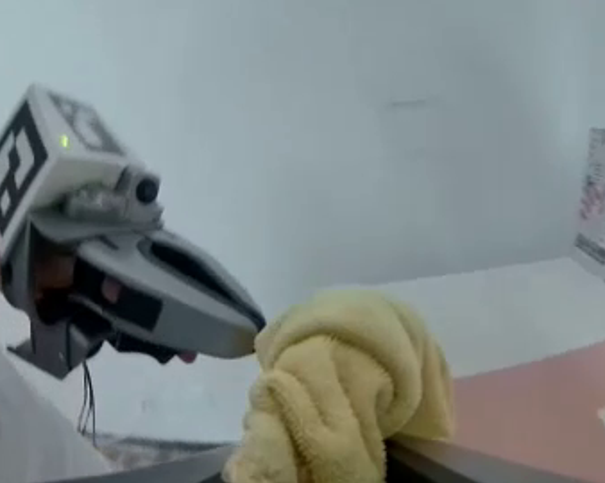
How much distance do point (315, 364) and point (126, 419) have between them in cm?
153.9

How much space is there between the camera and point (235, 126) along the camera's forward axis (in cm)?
54.1

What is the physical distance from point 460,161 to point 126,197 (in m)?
0.528

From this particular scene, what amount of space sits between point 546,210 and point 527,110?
203 mm

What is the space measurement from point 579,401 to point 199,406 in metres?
1.118

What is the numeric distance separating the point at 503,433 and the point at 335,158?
1.632 ft

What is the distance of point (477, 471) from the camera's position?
4.9cm

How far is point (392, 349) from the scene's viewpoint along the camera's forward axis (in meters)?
0.080

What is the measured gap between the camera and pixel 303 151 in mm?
531

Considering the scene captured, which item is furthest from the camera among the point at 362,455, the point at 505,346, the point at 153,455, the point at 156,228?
the point at 153,455

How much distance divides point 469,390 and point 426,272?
1.244 feet

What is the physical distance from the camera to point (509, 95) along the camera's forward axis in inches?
16.49

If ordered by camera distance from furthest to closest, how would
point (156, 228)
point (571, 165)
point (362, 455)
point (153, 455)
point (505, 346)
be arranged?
point (153, 455) → point (571, 165) → point (505, 346) → point (156, 228) → point (362, 455)

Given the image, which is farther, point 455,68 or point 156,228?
point 455,68

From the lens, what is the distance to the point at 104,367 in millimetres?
972

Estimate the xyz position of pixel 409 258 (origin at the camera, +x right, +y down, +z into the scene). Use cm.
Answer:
(21.7, 3.0, 53.0)

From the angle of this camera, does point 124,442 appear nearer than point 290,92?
No

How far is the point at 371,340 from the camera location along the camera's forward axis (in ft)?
0.270

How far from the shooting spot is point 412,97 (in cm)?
46.7

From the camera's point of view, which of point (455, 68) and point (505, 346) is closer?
point (505, 346)

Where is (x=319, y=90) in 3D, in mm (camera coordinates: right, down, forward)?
(26, -284, 495)

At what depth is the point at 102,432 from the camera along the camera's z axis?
1134 millimetres

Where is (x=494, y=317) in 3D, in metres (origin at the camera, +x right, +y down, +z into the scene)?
(0.278, 0.100, 0.322)
